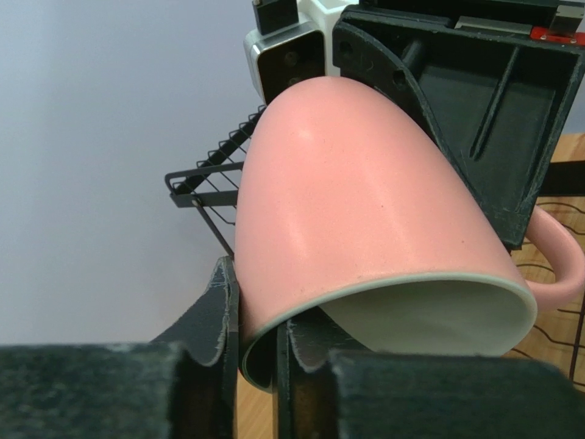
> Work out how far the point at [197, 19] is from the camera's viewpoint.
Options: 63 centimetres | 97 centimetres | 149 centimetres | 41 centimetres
63 centimetres
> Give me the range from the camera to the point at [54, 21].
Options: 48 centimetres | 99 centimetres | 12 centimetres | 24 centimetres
48 centimetres
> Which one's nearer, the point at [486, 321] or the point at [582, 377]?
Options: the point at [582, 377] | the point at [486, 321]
the point at [486, 321]
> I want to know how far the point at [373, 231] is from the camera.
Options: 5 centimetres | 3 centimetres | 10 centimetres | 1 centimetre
10 centimetres
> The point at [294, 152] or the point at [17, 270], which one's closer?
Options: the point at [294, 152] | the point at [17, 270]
the point at [294, 152]
